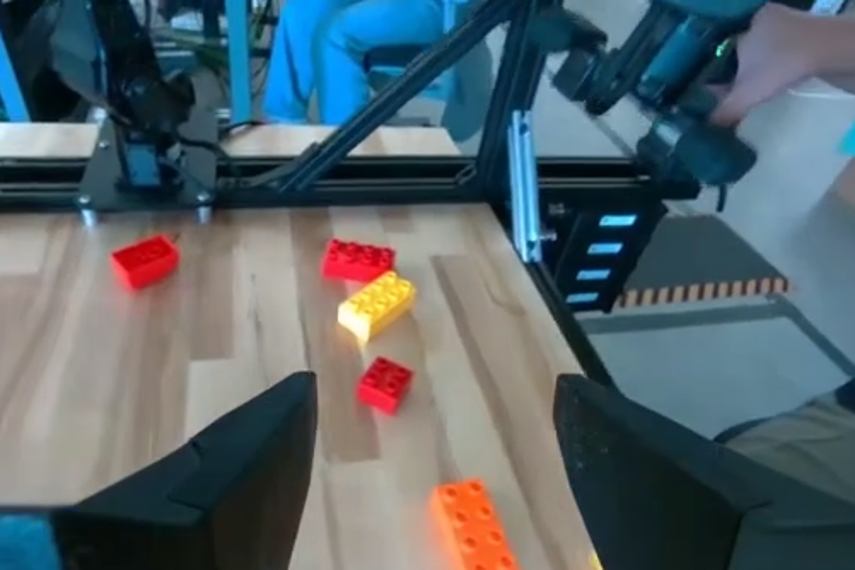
<question>How far must the arm move sideways so the gripper is aligned with the red block @ (144, 263)?</question>
<answer>left 22.7 cm</answer>
<question>Would the hand remain short of the red block @ (144, 263) following a 20 cm forward move along its axis? (yes/no)</question>
<answer>yes</answer>
